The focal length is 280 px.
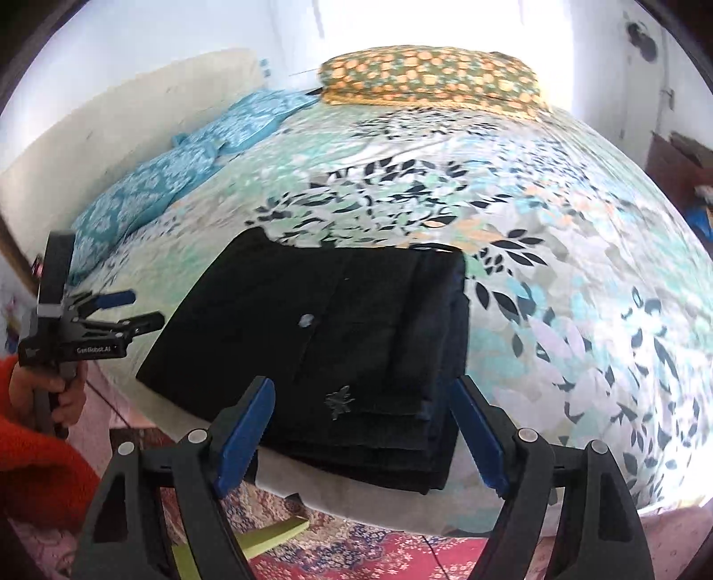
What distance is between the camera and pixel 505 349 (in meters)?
0.222

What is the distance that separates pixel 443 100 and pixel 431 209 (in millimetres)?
814

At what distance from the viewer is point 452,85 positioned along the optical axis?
0.738 meters

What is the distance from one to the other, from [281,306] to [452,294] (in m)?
0.146

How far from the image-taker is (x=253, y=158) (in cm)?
71.6

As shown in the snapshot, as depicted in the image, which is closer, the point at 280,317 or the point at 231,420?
the point at 231,420

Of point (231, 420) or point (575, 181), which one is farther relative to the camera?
point (575, 181)

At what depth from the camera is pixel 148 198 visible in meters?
0.603

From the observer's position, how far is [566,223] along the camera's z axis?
330 millimetres

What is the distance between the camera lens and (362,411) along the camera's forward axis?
16.0 cm

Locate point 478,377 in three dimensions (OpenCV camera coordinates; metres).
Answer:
(0.098, 0.060, 0.209)

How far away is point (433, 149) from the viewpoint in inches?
21.46

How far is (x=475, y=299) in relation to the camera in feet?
0.877

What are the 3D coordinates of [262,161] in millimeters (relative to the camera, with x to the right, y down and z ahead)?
(-284, -419, 679)

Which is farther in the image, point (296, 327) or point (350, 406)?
point (296, 327)

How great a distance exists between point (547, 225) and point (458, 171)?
212 millimetres

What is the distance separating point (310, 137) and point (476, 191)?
0.609 m
